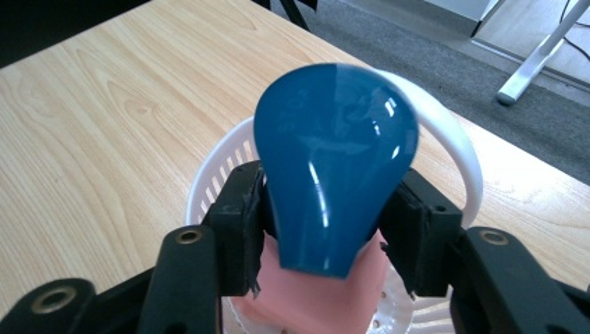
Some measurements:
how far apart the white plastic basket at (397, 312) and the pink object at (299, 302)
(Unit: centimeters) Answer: Roughly 10.8 centimeters in a straight line.
